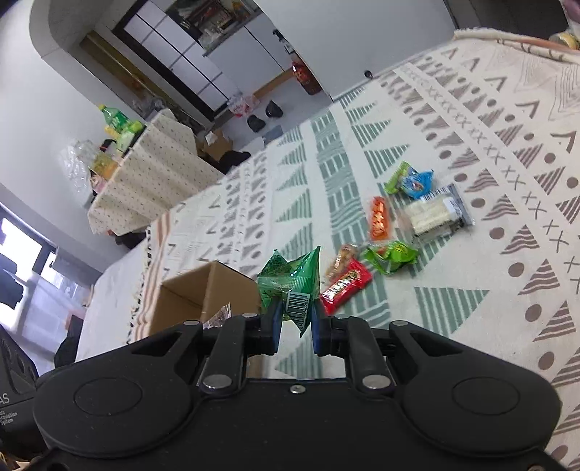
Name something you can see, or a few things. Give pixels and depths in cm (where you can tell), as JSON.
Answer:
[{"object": "light green packet", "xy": [392, 255], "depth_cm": 26.1}, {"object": "red bar", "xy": [346, 286], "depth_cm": 29.4}, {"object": "clear cracker pack", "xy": [433, 216]}, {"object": "orange packet", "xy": [380, 218], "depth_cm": 30.5}, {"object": "blue-green packet", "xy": [411, 181], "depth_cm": 30.3}]

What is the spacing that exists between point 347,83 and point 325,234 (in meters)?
1.37

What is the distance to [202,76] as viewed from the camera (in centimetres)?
270.5

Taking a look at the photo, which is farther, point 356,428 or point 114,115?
point 114,115

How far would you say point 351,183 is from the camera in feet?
1.30

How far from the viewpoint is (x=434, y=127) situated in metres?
0.35

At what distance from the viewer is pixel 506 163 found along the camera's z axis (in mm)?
246

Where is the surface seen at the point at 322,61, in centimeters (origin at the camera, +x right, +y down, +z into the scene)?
(14.1, -98.3, 126.8)

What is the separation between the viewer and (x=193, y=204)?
0.75 m

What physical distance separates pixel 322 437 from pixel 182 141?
1.15 m

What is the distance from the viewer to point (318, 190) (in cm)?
44.3

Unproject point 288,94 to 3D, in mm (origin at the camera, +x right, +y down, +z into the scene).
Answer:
(-81, -1254, 2109)

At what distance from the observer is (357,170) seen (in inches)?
15.97

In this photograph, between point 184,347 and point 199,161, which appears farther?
point 199,161

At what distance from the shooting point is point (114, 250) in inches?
61.38

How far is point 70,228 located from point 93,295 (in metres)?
0.59

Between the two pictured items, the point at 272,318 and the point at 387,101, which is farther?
the point at 387,101

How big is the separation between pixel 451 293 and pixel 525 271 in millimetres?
81
